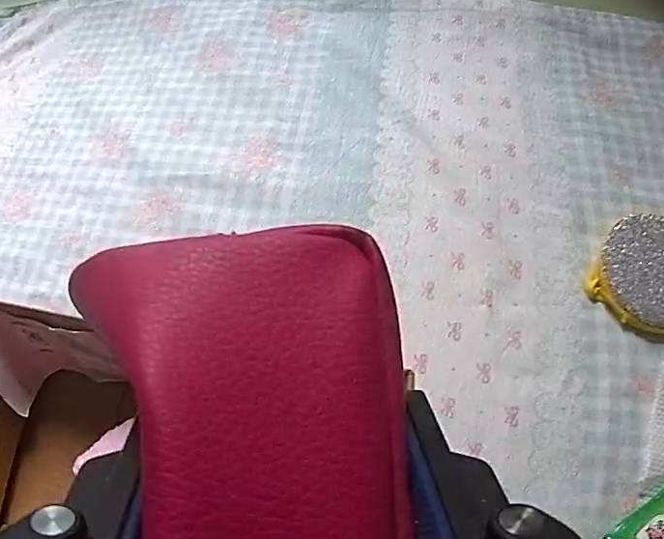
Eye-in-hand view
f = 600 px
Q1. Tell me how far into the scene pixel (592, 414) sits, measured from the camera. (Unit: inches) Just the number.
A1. 15.8

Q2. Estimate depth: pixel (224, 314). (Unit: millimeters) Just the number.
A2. 99

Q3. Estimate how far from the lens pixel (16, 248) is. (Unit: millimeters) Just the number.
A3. 541

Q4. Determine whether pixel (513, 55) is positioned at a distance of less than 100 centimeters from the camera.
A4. Yes.

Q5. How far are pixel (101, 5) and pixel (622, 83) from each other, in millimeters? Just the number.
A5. 676

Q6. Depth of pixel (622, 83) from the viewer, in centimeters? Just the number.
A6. 55.2

